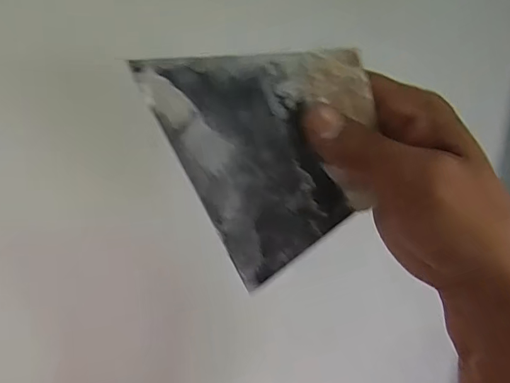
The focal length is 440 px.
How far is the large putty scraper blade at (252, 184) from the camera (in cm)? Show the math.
Opposite edges: (138, 86), (371, 86)
Physical size ≈ 11.6 cm
Apparent size = 371 - 138 = 233 px
Depth = focal length × physical size / apparent size = 440 × 11.6 / 233 = 21.9 cm
